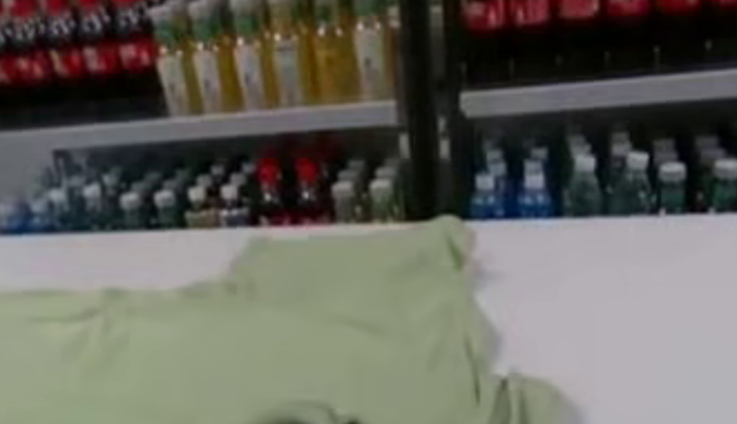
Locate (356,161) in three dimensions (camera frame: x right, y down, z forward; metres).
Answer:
(-0.027, -0.096, 1.481)

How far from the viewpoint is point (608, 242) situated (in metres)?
0.534

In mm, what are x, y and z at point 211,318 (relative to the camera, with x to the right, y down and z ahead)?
(-104, 69, 473)

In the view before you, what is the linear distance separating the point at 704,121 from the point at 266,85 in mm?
820

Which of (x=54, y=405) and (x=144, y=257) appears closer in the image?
(x=54, y=405)

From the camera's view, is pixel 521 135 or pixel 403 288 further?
pixel 521 135

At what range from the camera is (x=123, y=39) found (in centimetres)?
135.5

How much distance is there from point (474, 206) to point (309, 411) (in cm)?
98.3

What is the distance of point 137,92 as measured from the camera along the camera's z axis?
4.591 ft

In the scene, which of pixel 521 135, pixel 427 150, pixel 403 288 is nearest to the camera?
pixel 403 288

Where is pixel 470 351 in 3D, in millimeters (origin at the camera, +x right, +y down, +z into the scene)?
(57, 79, 416)

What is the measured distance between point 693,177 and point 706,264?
90.2 centimetres

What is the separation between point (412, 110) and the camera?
1214 mm

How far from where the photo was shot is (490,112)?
125.2cm

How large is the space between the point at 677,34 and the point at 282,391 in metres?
1.046

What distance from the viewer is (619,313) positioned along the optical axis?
1.471 ft

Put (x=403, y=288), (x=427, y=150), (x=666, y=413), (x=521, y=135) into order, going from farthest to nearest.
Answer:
(x=521, y=135) > (x=427, y=150) > (x=403, y=288) > (x=666, y=413)

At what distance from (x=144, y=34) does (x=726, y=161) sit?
1.026 metres

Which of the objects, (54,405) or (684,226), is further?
(684,226)

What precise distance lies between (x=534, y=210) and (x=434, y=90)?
11.19 inches

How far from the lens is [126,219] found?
1.465 metres

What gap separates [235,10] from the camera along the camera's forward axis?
131.4 centimetres

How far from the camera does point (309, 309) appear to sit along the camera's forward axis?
0.479m
